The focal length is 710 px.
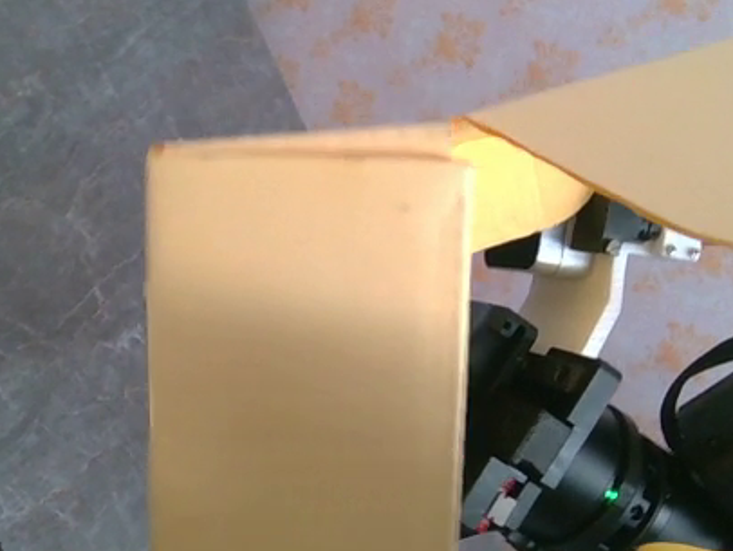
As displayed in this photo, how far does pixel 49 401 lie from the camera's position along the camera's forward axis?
1.043 ft

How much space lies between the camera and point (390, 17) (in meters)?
0.73

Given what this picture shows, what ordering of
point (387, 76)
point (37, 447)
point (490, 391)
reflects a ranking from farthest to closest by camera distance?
point (387, 76) → point (37, 447) → point (490, 391)

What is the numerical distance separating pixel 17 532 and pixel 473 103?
566 mm

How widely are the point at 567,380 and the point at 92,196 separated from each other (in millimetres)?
294

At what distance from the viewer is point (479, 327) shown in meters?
0.23

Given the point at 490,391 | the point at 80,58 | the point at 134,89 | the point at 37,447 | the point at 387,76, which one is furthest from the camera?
the point at 387,76

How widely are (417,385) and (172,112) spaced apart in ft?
1.53

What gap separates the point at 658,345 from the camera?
664 millimetres

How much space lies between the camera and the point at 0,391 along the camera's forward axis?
0.30m

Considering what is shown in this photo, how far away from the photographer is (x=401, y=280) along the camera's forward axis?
8.9cm

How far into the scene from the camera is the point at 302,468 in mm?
105

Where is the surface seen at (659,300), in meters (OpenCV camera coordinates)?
(0.262, 0.024, 0.659)

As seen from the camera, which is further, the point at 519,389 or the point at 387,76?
the point at 387,76

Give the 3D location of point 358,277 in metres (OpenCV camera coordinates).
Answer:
(-0.001, 0.000, 0.089)

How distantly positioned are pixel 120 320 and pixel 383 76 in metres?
0.45

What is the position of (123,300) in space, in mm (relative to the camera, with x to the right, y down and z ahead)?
(-137, 14, 389)

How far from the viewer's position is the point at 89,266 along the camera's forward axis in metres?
0.38

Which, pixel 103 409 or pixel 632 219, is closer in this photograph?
pixel 632 219

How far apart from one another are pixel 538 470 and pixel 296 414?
14.6cm

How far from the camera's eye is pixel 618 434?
0.26m

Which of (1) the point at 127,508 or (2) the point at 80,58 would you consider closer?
(1) the point at 127,508
